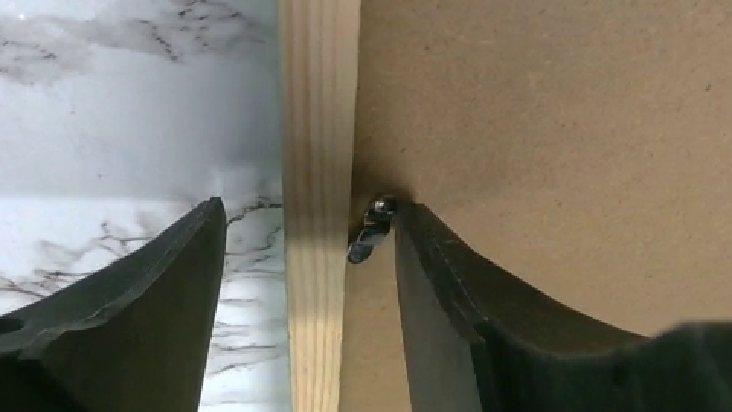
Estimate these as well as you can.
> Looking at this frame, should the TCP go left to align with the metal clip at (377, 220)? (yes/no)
no
